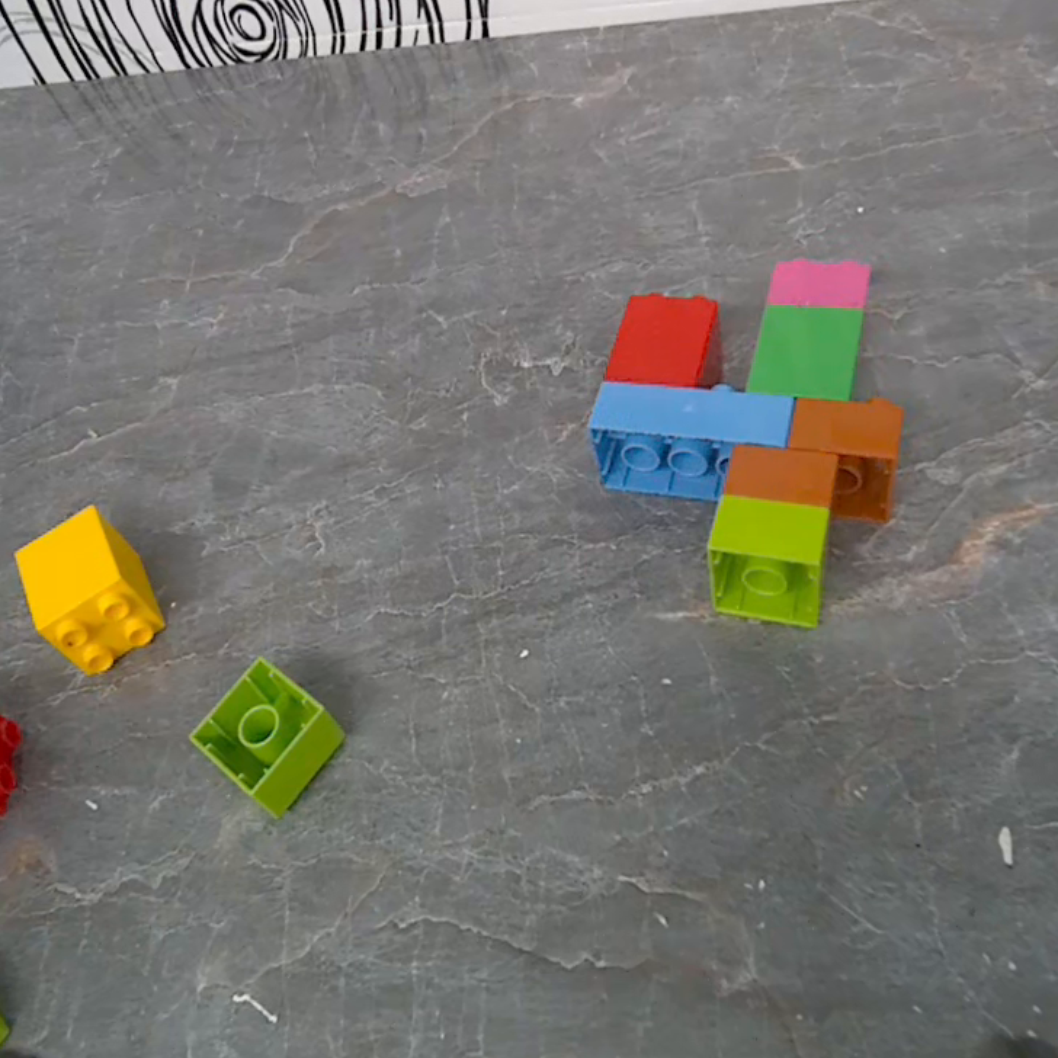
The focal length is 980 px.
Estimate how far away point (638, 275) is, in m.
0.400
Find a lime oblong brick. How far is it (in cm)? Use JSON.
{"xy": [273, 737], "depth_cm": 29.6}
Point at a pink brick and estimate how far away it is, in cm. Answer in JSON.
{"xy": [807, 282], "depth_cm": 33.2}
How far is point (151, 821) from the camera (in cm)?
31.5
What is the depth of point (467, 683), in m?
0.315
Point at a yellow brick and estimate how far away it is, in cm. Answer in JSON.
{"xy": [90, 592], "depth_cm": 33.2}
